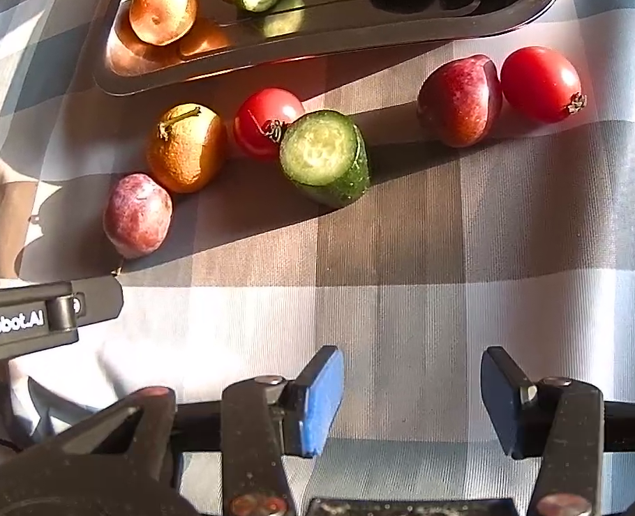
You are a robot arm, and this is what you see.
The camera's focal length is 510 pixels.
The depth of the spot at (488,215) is 20.7 cm.
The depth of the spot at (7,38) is 37.6 cm.
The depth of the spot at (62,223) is 28.5 cm.
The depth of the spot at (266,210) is 24.2 cm.
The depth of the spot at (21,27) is 37.1 cm.
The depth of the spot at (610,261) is 18.1 cm.
